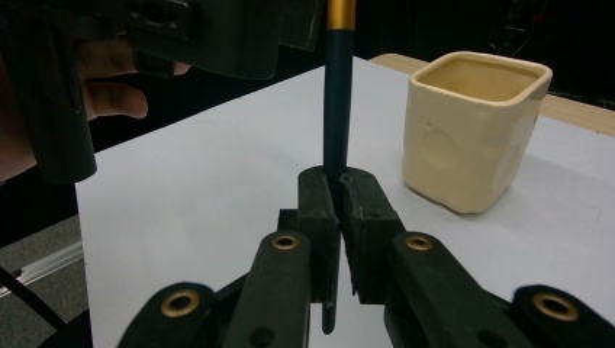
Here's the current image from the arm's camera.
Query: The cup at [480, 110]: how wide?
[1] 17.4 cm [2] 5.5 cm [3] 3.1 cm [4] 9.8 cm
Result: 4
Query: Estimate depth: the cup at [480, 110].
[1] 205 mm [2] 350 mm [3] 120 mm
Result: 1
